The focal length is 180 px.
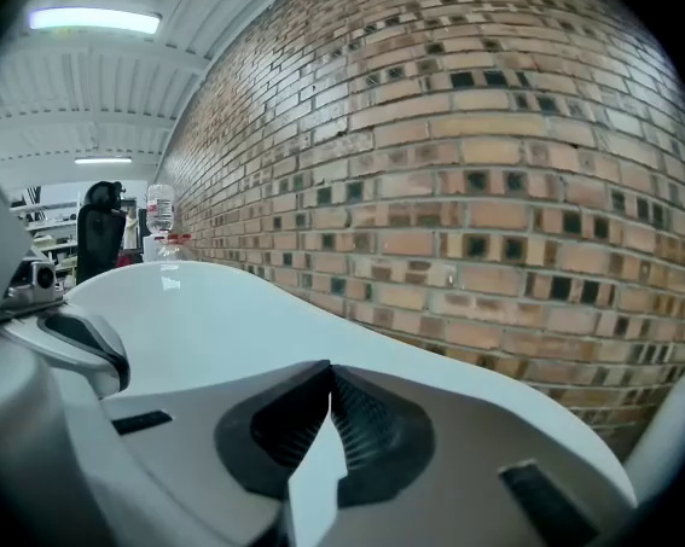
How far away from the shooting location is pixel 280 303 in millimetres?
541

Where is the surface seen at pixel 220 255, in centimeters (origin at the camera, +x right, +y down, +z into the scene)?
(-64.6, -9.7, 84.3)

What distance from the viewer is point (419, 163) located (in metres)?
0.320

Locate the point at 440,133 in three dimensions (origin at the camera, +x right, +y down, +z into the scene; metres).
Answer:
(0.197, -0.275, 0.285)

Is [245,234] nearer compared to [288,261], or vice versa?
[288,261]

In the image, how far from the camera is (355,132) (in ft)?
1.225

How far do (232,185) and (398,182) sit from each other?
732 mm

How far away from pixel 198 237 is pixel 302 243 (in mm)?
1020

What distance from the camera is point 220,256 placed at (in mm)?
844

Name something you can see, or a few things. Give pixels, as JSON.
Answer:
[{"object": "tub", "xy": [220, 307]}]

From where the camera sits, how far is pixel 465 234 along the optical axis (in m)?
0.302

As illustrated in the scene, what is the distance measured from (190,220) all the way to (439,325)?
1672 mm

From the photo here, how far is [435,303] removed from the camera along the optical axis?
350 mm

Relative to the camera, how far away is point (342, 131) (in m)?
0.388

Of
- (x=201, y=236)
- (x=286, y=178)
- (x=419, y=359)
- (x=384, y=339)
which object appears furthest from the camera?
(x=201, y=236)

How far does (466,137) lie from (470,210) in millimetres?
145

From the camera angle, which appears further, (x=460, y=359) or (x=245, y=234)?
(x=245, y=234)

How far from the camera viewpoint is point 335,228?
17.64 inches
